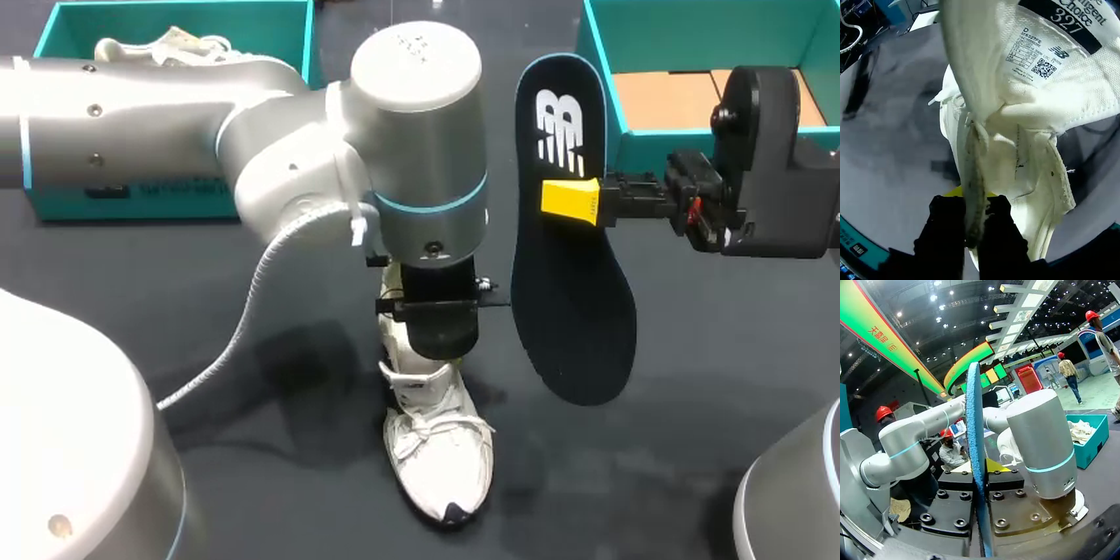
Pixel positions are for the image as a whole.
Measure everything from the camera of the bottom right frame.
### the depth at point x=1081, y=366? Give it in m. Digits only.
4.637

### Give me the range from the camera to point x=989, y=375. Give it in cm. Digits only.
806.5

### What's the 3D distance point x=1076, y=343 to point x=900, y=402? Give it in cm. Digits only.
1084.1

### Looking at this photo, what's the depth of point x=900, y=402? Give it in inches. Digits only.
249.7

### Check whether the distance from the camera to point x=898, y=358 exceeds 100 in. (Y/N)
Y.

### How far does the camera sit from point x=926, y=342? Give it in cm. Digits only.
518.2

